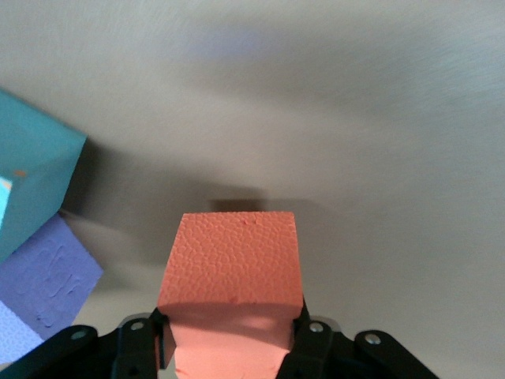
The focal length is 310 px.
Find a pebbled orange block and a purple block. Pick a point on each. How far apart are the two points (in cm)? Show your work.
Pebbled orange block: at (230, 299), depth ≈ 12.2 cm
Purple block: at (50, 275), depth ≈ 18.0 cm
Gap across the image ≈ 11.2 cm
Depth gap = 18.0 - 12.2 = 5.8 cm
Distance = √(gap across the image² + depth gap²) = √(11.2² + 5.8²) = 12.6 cm
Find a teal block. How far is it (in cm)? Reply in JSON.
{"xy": [41, 149], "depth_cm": 14.4}
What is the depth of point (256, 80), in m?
0.155
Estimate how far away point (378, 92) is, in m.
0.157
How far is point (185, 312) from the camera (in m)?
0.124
